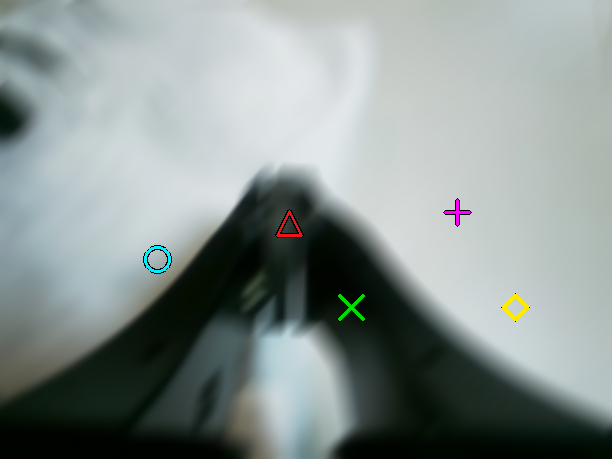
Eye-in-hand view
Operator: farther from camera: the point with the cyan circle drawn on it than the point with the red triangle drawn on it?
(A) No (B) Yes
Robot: (B)
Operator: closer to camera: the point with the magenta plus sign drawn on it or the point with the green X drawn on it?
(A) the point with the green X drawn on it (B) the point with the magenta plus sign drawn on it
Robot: (A)
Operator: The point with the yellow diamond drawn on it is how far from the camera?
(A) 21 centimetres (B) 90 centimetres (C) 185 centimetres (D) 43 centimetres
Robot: (A)
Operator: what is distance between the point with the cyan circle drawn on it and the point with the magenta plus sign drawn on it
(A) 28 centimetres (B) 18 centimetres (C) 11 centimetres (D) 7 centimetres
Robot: (B)
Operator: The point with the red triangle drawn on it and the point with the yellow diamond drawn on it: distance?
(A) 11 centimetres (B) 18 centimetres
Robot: (B)
